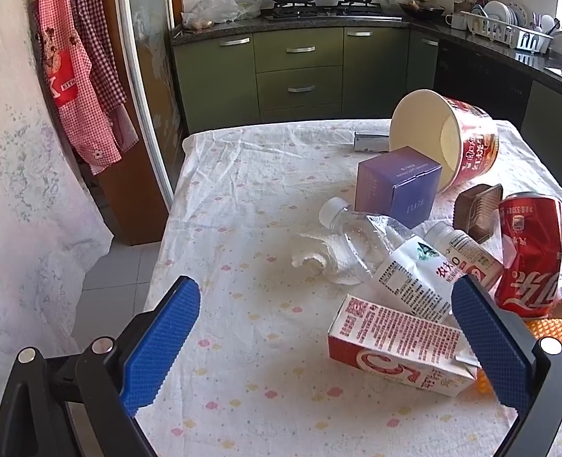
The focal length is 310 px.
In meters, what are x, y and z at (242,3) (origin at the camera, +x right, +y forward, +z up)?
(-0.271, 1.456, 1.291)

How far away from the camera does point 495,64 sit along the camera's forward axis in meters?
0.845

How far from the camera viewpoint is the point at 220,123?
155.0cm

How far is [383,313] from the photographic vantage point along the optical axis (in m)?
0.209

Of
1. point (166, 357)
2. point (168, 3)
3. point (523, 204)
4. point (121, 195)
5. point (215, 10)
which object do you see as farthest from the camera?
point (215, 10)

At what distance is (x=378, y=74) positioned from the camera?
1485 millimetres

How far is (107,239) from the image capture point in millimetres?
994

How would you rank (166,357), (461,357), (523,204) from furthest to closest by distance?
1. (523,204)
2. (461,357)
3. (166,357)

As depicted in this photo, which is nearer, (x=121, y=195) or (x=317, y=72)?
(x=121, y=195)

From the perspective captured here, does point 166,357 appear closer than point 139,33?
Yes

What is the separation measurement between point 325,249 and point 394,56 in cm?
159.2

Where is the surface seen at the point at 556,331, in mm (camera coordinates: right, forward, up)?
(238, 183, -103)

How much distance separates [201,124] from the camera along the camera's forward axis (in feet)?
5.042

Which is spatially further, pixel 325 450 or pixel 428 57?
pixel 428 57

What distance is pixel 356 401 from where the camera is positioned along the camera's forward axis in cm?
21.0

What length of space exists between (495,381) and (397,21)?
173.8cm

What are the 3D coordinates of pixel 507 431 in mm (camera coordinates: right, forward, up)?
(170, 158, -173)

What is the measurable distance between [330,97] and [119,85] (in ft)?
3.612

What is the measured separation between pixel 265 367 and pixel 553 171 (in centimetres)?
107.8

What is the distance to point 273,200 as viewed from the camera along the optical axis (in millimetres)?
393

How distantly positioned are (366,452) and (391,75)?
174.6cm

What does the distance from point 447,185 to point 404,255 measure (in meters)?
0.144

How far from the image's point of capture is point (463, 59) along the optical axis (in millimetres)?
1016
